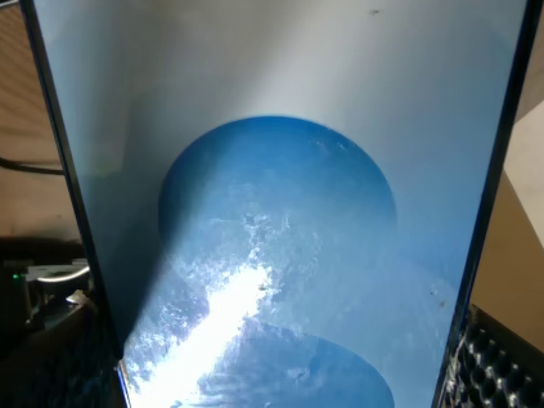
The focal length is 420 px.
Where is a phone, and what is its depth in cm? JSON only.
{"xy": [283, 79], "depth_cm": 6.6}
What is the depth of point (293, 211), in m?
0.075
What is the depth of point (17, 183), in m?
0.328
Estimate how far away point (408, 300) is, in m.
0.081
